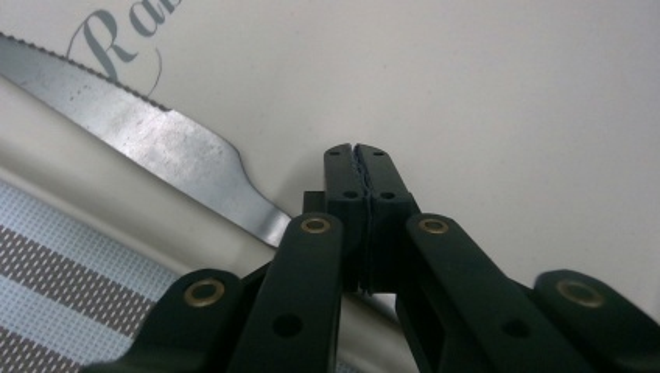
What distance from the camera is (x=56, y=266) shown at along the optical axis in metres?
0.099

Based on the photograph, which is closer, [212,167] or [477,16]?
[212,167]

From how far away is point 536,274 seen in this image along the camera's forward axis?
0.118m

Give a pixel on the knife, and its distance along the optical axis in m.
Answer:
[156,146], 0.107 m

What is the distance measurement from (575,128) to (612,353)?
4.50 inches

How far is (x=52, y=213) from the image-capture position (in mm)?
102

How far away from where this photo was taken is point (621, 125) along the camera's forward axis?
0.138 meters

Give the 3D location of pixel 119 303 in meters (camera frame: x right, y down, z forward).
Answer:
(-0.063, 0.035, 0.100)

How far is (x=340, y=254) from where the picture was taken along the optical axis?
2.62 inches

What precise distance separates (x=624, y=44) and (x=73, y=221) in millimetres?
225

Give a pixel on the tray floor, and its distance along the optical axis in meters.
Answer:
(505, 94), 0.132 meters

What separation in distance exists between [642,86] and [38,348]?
238 mm

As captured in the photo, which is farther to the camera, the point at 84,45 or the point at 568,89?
the point at 568,89

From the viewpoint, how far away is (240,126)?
0.113m

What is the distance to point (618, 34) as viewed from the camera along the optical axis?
0.149 m

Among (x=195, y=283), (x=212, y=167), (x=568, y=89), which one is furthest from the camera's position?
(x=568, y=89)

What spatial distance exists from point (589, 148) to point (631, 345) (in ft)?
0.360

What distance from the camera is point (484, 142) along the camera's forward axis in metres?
0.126

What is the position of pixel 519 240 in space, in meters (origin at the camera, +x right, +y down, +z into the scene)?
(0.067, 0.019, 0.119)
